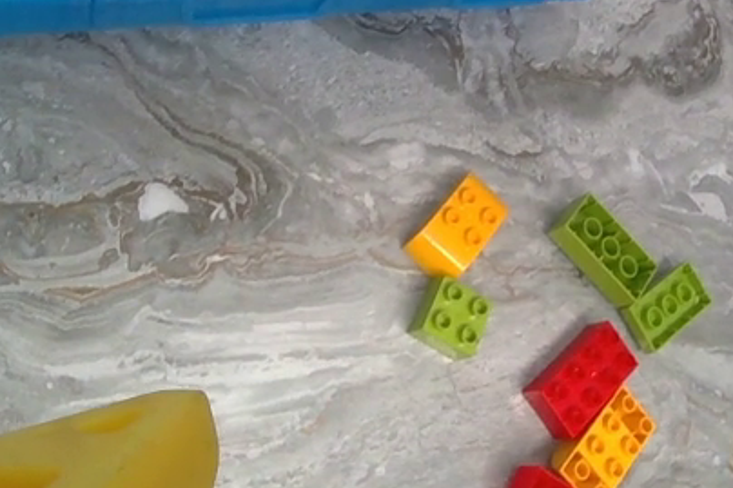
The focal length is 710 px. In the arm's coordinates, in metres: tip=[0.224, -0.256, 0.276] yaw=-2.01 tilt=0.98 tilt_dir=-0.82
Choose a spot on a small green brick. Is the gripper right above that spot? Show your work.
Small green brick: pixel (592, 238)
Where the gripper would land: (184, 469)
Offset right in the picture ≈ 0.206 m
Offset up in the picture ≈ 0.128 m
Picture right, in the arm's axes = (cos(yaw), sin(yaw)) = (cos(-2.01), sin(-2.01)) = (-0.425, -0.905)
Picture up, in the arm's axes = (-sin(yaw), cos(yaw)) = (0.905, -0.425)
Move = offset right × picture right + offset up × picture up = 0.206 × (-0.425, -0.905) + 0.128 × (0.905, -0.425) = (0.028, -0.241) m
Goal = tip + move = (0.224, -0.256) + (0.028, -0.241) = (0.252, -0.497) m
Length of the move = √(0.028² + (-0.241)²) = 0.243 m
Lined up (within 0.02 m)? 0.243 ≥ 0.02, so no
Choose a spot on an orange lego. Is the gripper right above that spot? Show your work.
Orange lego: pixel (470, 216)
Where the gripper would land: (184, 469)
Offset right in the picture ≈ 0.127 m
Offset up in the picture ≈ 0.129 m
Picture right, in the arm's axes = (cos(yaw), sin(yaw)) = (cos(-2.01), sin(-2.01)) = (-0.425, -0.905)
Picture up, in the arm's axes = (-sin(yaw), cos(yaw)) = (0.905, -0.425)
Move = offset right × picture right + offset up × picture up = 0.127 × (-0.425, -0.905) + 0.129 × (0.905, -0.425) = (0.063, -0.170) m
Goal = tip + move = (0.224, -0.256) + (0.063, -0.170) = (0.287, -0.426) m
Length of the move = √(0.063² + (-0.170)²) = 0.181 m
Lined up (within 0.02 m)? 0.181 ≥ 0.02, so no
